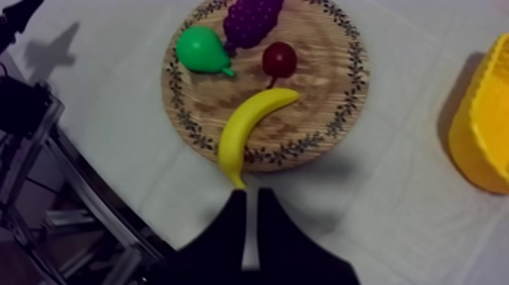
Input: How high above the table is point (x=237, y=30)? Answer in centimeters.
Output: 4.6cm.
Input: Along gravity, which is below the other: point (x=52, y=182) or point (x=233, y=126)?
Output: Point (x=52, y=182).
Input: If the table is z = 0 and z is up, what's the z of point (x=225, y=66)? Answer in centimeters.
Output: 1.7cm.
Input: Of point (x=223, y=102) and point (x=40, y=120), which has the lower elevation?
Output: Point (x=223, y=102).
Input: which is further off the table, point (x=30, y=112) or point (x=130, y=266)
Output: Point (x=30, y=112).
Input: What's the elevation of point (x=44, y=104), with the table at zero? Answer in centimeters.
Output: 3.5cm.
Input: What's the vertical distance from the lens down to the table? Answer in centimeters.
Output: 39.0cm.
